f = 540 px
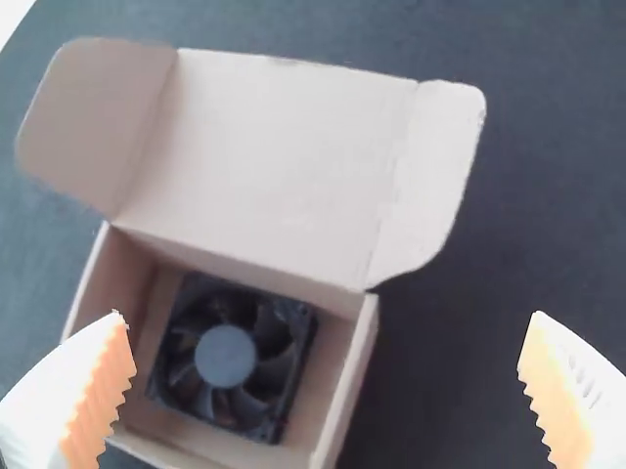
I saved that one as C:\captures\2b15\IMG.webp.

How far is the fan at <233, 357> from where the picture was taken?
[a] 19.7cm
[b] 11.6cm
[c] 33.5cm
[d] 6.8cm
[c]
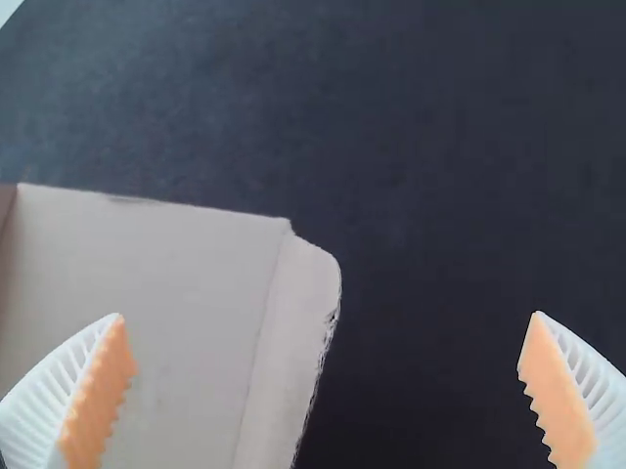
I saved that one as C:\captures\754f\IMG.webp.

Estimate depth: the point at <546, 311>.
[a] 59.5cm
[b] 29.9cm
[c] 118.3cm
[b]
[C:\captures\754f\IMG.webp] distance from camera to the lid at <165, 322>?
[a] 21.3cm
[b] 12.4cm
[a]
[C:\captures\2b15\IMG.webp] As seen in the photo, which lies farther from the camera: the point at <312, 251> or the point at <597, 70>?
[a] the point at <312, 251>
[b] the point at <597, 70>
[b]
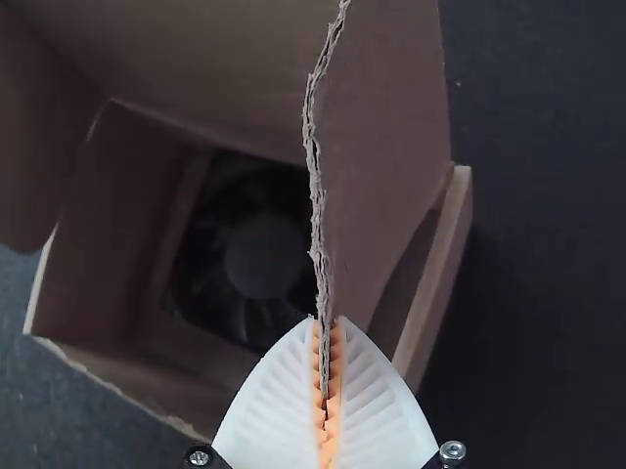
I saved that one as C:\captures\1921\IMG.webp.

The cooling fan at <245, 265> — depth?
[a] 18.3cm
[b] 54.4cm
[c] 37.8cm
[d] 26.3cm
[d]
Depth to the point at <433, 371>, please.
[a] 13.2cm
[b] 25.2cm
[b]
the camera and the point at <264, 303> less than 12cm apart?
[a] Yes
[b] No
[b]
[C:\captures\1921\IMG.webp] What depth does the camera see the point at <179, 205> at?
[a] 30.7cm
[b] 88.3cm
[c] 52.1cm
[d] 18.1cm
[a]
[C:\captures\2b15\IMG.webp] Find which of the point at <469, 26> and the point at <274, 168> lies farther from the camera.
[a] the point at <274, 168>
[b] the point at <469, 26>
[b]
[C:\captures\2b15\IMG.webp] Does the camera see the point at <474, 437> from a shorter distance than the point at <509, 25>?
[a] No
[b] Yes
[b]
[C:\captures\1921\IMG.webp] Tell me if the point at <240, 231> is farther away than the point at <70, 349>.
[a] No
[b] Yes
[b]
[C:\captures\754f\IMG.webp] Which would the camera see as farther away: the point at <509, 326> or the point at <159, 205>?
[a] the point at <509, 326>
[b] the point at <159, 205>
[a]
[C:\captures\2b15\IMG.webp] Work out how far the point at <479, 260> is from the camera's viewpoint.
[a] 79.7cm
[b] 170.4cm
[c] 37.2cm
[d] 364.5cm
[c]
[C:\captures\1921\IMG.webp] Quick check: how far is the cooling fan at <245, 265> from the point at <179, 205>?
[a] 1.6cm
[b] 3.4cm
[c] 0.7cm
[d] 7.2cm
[d]
